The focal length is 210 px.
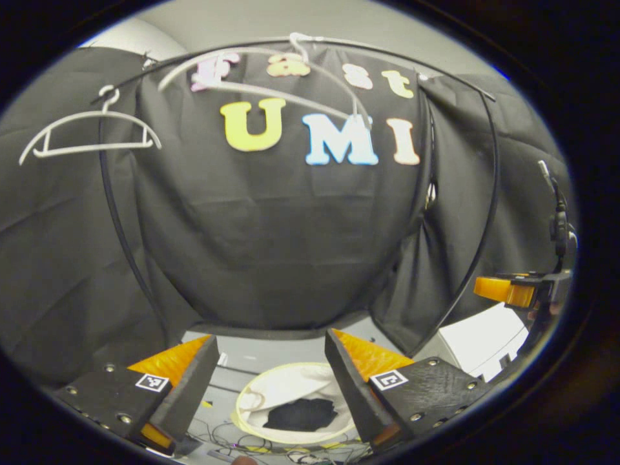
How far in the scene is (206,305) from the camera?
3.607 feet

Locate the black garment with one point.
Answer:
[303, 414]

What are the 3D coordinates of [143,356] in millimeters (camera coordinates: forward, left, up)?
(692, 928, -853)

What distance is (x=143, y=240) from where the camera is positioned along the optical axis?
36.45 inches

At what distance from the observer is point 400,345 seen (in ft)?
3.363

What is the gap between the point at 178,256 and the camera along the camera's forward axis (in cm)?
97.6

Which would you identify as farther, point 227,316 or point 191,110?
point 227,316

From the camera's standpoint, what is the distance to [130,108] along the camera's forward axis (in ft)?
2.207

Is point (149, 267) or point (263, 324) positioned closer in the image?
point (149, 267)

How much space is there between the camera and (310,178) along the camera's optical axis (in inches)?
39.20

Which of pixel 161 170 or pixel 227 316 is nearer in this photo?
pixel 161 170

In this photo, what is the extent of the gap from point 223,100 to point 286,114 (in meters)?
0.373

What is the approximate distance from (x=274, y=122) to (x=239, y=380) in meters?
1.620

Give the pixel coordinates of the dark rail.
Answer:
(272, 41)

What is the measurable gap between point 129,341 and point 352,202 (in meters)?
1.511

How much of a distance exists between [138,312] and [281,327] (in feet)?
2.967

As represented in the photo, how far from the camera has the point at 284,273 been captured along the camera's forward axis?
3.548ft

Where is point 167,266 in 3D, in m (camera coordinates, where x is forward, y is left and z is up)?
(0.980, 0.821, -0.229)

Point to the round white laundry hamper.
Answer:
[269,392]

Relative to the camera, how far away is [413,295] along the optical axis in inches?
45.47
